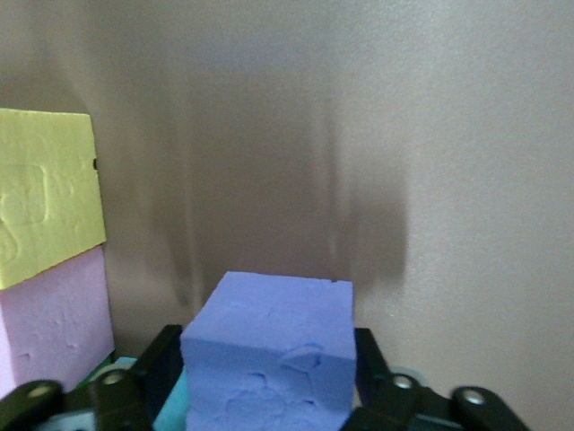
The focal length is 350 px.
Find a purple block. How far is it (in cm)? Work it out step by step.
Position in the image: (267, 347)
Endpoints: (182, 351), (354, 351)
Apparent size = 354 − 182 = 172 px
Real size ≈ 5.7 cm
Distance from the camera = focal length × real size / apparent size = 350 × 5.7 / 172 = 11.6 cm
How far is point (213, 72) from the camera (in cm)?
15.0
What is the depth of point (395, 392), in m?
0.10
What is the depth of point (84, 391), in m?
0.11
